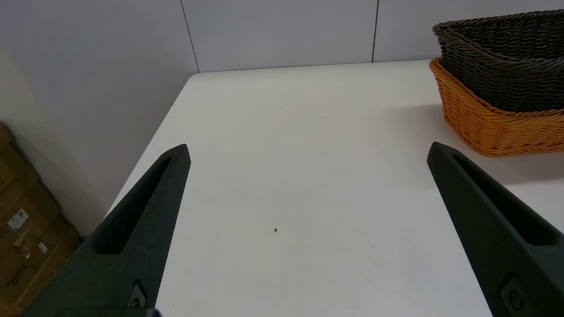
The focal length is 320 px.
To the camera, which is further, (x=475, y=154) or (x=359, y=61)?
(x=359, y=61)

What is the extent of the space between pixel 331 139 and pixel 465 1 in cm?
42.5

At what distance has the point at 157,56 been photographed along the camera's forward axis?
0.692 m

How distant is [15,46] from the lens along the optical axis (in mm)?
676

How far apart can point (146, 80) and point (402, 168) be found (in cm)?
58.4

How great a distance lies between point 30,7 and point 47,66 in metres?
0.120

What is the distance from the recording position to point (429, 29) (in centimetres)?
66.0

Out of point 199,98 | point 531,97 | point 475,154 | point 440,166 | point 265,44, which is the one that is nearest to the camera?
point 440,166

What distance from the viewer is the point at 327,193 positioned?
1.331 ft

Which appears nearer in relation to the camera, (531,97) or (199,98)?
(531,97)

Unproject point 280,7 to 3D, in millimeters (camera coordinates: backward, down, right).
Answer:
(-635, -300, -3)

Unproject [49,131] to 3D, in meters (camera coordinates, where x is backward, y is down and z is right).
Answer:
(-0.810, -0.067, -0.584)

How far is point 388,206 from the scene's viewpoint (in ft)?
1.250

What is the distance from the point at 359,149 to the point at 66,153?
786 millimetres

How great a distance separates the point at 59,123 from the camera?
795 mm

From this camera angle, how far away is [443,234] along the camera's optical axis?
1.128 feet

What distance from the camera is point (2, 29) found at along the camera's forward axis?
65.6 cm

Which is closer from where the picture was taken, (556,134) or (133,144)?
(556,134)

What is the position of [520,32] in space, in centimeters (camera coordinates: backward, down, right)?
(-48.1, -19.4, 36.9)

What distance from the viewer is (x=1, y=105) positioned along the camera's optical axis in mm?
766

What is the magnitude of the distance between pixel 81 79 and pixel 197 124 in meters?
0.366

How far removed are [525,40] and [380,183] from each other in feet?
1.117

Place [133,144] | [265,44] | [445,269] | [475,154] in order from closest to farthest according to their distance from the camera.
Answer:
[445,269] < [475,154] < [265,44] < [133,144]
